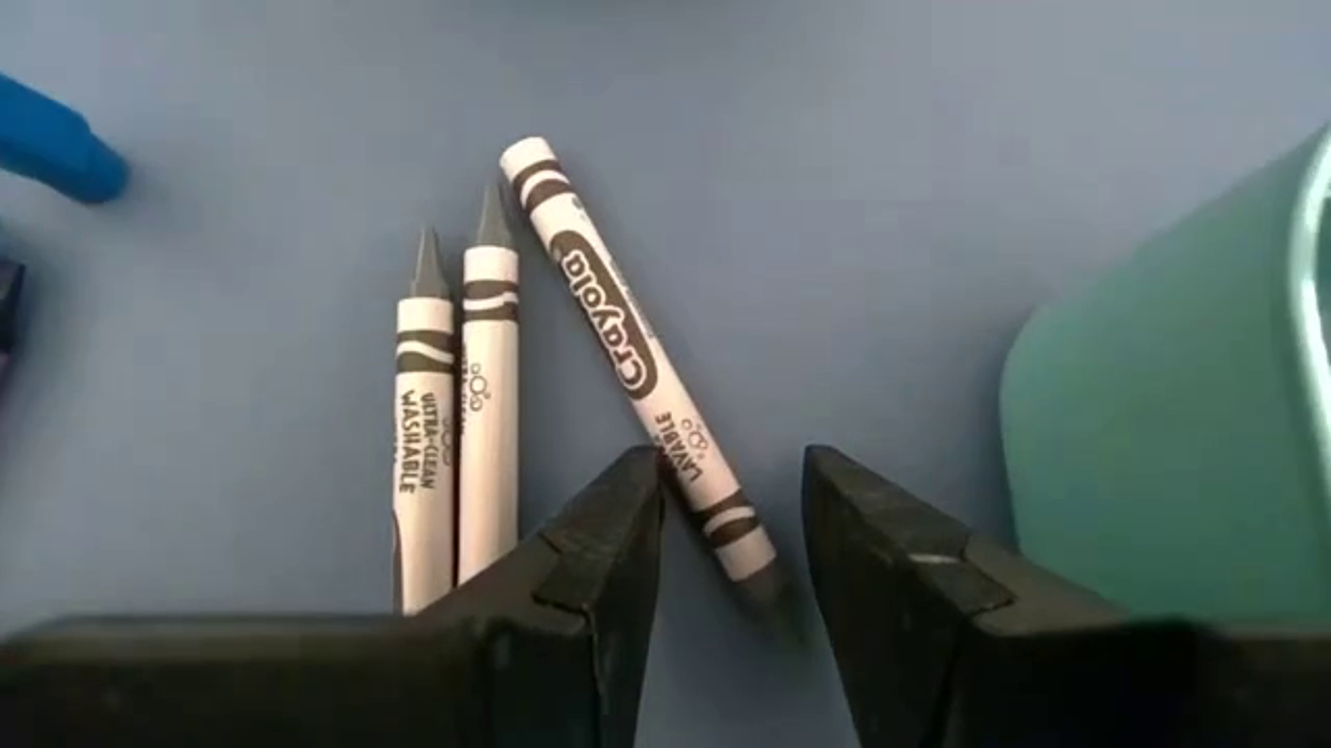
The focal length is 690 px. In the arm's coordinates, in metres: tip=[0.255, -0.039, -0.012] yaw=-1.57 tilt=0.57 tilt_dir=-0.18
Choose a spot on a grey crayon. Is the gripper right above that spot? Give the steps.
Grey crayon: at (627, 354)
Where the gripper would land: (730, 489)
Gap right in the image: about -0.017 m
Gap up in the image: about 0.021 m
Image right, in the arm's axes = (cos(yaw), sin(yaw)) = (cos(-1.57), sin(-1.57)) = (0.001, -1.000)
Image up, in the arm's axes = (-sin(yaw), cos(yaw)) = (1.000, 0.001)
Move = gap right * image right + gap up * image up = -0.017 * (0.001, -1.000) + 0.021 * (1.000, 0.001) = (0.021, 0.017) m
Target = tip + move = (0.255, -0.039) + (0.021, 0.017) = (0.276, -0.022) m
Length of the move = sqrt(0.021^2 + 0.017^2) = 0.027 m
Lined up (within 0.02 m)? 0.027 >= 0.02, so no
